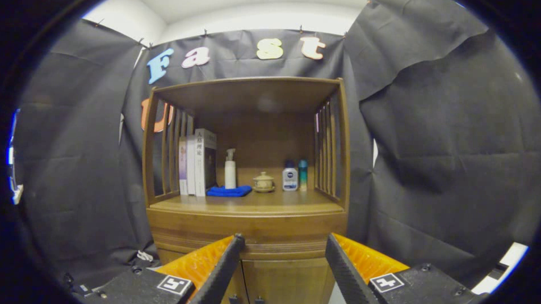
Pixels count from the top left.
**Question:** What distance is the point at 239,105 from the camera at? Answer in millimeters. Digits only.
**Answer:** 674

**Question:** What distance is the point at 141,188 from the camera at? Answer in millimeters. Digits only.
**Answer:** 1018

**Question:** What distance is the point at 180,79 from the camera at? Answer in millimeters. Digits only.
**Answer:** 1128

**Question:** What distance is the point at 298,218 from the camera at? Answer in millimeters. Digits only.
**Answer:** 405

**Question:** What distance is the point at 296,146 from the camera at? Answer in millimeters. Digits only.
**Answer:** 787

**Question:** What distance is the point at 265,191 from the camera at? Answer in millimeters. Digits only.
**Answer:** 700

